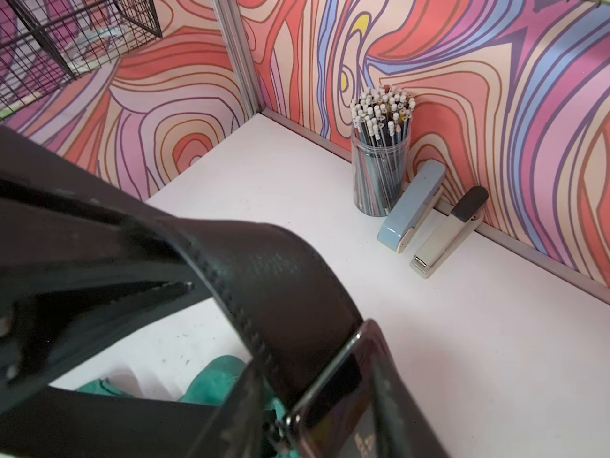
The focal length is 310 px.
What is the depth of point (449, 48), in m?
0.410
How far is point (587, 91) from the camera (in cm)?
34.1
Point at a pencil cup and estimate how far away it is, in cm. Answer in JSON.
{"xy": [378, 163], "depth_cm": 45.9}
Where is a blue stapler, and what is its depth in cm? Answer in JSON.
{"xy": [422, 194], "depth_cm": 49.0}
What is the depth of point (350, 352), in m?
0.094
